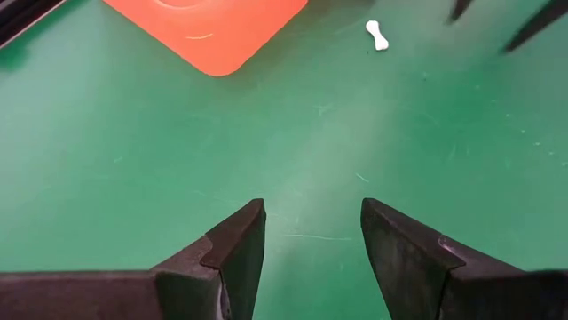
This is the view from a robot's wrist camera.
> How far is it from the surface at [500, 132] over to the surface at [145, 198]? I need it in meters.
around 0.231 meters
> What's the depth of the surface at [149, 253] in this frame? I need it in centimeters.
around 16.8 centimeters
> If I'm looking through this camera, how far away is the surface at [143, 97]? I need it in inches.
around 8.3 inches
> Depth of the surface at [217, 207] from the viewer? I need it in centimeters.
around 17.6 centimeters
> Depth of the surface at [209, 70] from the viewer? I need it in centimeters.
around 20.6 centimeters
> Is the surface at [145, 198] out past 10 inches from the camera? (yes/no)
no
